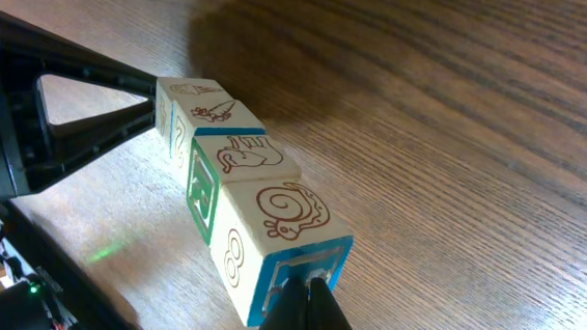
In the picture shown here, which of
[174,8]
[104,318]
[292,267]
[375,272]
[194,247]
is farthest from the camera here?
[104,318]

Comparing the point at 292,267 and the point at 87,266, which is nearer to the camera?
the point at 292,267

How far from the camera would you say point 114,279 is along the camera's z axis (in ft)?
1.070

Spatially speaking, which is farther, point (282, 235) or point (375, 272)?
point (375, 272)

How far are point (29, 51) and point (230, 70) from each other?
0.080 m

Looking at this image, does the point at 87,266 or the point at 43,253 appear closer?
the point at 87,266

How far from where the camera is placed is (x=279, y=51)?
15.4 cm

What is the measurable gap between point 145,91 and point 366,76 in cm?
10.6

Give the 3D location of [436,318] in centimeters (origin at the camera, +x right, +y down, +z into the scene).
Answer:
(6.4, 6.9, 14.7)

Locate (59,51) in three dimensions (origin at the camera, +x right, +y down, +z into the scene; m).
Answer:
(-0.092, -0.045, 0.134)

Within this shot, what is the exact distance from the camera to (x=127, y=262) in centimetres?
30.1

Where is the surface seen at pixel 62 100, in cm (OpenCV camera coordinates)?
(-18.9, -5.3, 28.0)

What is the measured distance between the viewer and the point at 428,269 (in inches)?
5.62

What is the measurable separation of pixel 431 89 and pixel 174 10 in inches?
5.54

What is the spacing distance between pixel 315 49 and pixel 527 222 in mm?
105

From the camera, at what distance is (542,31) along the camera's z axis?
10.0cm

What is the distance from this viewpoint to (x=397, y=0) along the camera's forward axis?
0.121 metres

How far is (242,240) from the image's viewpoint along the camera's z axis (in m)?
0.089

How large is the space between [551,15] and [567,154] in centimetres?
4.3

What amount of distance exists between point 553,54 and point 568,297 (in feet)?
0.278

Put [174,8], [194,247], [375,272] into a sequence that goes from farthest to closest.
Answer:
[194,247]
[174,8]
[375,272]

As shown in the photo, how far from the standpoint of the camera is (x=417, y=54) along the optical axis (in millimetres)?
122

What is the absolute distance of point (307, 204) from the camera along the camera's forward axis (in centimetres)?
9.9
